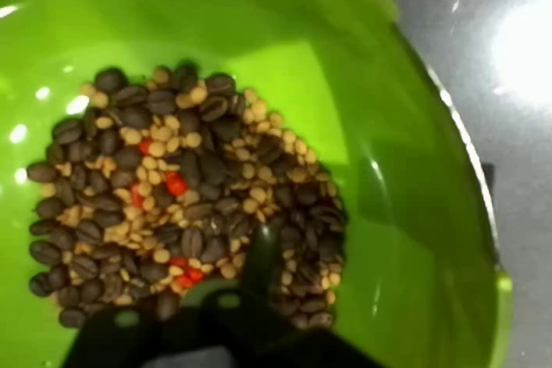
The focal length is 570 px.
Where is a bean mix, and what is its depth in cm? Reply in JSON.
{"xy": [179, 167], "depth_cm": 20.2}
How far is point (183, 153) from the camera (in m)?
0.20
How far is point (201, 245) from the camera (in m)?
0.21
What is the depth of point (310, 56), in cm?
18.2
